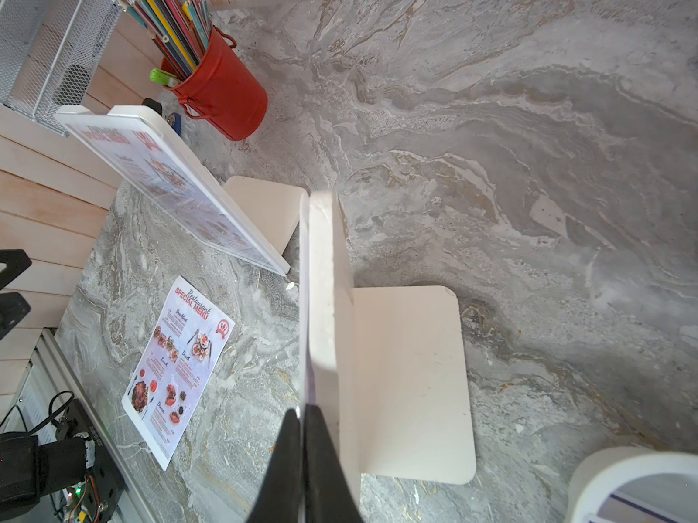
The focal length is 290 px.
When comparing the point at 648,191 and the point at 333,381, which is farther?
the point at 648,191

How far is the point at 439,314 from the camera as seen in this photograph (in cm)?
28.4

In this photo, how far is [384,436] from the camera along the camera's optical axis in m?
0.28

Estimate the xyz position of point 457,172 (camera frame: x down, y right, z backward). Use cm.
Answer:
(-8.3, 10.4, -30.8)

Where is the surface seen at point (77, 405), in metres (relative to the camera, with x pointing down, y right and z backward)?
(0.238, -0.476, -0.449)

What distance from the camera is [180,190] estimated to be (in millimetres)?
245

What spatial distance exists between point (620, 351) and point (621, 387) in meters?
0.02

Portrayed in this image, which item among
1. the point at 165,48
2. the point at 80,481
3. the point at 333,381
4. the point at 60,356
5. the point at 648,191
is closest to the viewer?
the point at 333,381

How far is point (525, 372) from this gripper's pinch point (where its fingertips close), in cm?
22.4

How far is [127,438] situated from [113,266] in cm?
28.8

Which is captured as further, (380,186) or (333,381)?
(380,186)

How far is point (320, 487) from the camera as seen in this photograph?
63 mm

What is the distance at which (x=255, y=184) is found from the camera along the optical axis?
398 mm

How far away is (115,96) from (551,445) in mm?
803

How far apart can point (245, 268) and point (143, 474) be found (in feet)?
1.01

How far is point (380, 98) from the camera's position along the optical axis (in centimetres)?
35.8

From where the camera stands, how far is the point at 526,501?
0.24 metres

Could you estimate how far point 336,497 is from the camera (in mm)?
62

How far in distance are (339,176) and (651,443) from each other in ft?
1.06

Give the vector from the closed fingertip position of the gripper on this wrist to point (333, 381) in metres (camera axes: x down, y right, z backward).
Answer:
(-0.013, 0.008, -0.001)

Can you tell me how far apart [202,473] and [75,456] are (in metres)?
0.22

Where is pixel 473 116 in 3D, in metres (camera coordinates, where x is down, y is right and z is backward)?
(-0.136, 0.121, -0.314)

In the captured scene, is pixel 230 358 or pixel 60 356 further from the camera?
pixel 60 356

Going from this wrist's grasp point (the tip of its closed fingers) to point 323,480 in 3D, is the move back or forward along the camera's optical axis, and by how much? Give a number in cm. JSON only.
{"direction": "back", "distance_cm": 3.0}

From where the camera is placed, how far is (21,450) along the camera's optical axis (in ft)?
1.03

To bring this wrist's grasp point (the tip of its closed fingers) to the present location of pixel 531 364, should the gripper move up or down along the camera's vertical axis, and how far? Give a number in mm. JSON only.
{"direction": "down", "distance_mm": 26}

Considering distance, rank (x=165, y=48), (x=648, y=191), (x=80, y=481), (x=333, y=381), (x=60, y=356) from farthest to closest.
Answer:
(x=60, y=356) → (x=80, y=481) → (x=165, y=48) → (x=648, y=191) → (x=333, y=381)
